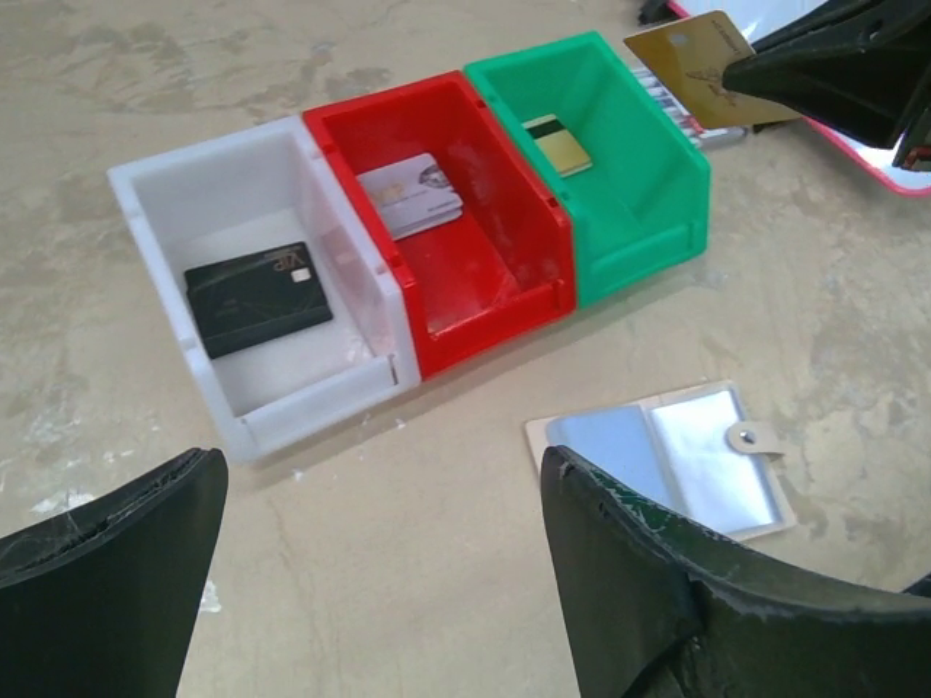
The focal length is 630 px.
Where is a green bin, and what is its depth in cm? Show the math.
Location: (648, 181)
Edge pixels: (549, 42), (661, 269)
Apparent span = √((661 − 549)² + (269 − 42)²) = 253 px
True span ≈ 18.6 cm
Depth = focal length × true span ÷ apparent span = 630 × 18.6 ÷ 253 = 46.3 cm
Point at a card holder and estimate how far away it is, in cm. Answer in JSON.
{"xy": [661, 458], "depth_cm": 40.5}
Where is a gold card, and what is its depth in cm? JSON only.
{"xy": [690, 66], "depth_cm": 31.3}
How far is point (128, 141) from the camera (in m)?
0.461
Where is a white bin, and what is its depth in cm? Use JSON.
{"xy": [159, 197], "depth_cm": 37.5}
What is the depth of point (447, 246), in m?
0.459
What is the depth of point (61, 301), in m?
0.402
